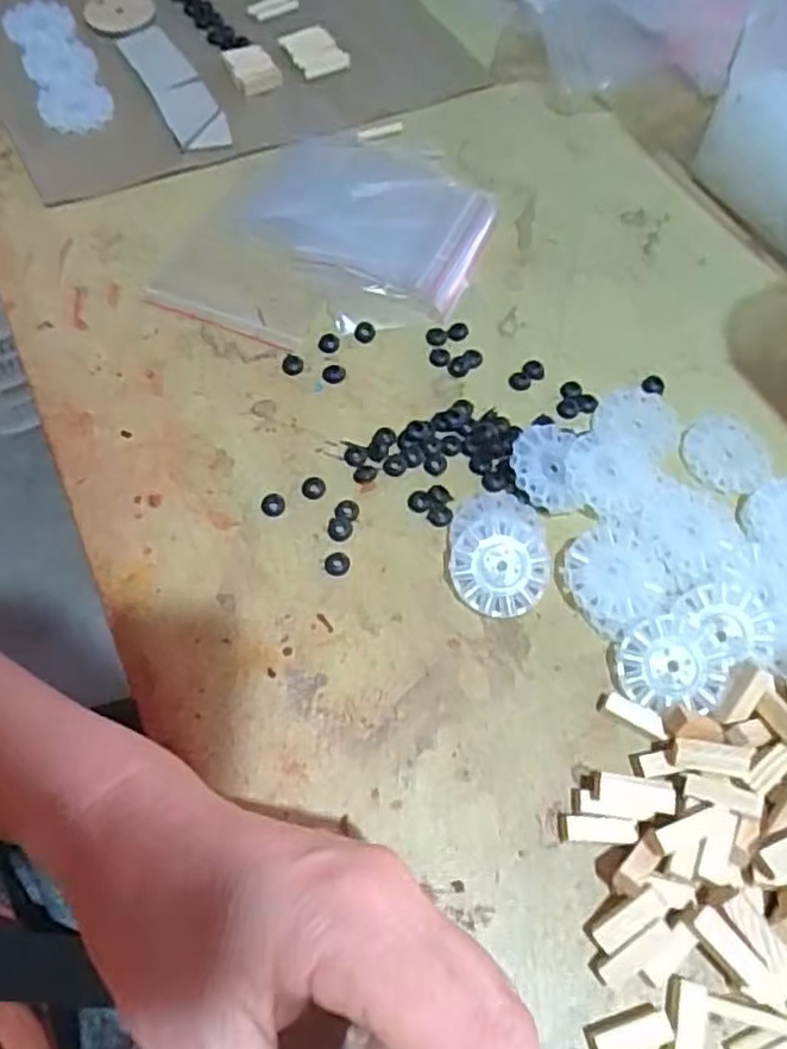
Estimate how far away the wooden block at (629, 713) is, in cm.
28.1
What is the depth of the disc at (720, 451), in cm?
34.6
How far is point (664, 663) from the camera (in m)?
0.284
